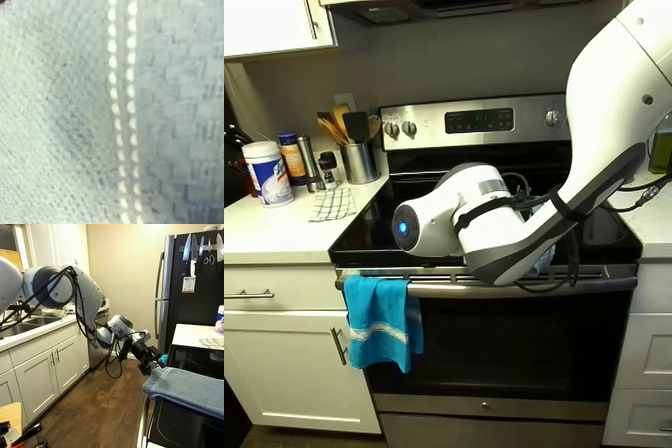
The distance separating the towel near (42, 105) and the surface at (104, 186) is roughly 0.05 metres.
From where the picture was taken, the surface at (188, 94) is about 0.17 metres away.
The distance from the camera to the towel near (42, 105) is 0.23 metres.
From the surface at (63, 26) to the surface at (163, 151) it is 0.07 metres.
The distance separating the surface at (1, 140) and the surface at (17, 28) is roughly 0.07 metres.
The surface at (17, 28) appears at a camera distance of 0.23 metres.
The surface at (188, 94) and the surface at (32, 110) sit about 0.09 metres from each other.
In camera coordinates, the surface at (1, 140) has a depth of 0.26 metres.
